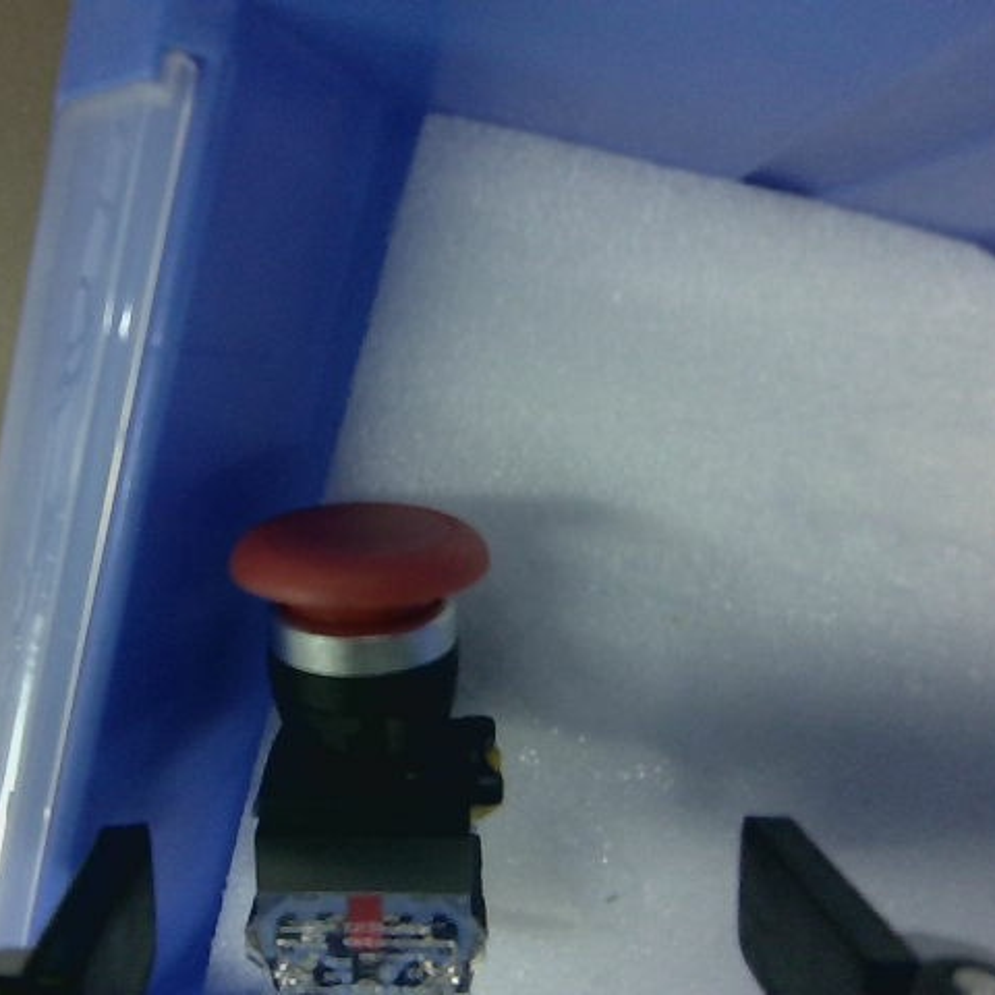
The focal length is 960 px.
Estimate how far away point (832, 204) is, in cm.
15.1
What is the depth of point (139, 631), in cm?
14.1
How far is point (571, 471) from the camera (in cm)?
16.6
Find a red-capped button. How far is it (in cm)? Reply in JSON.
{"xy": [370, 569], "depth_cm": 13.5}
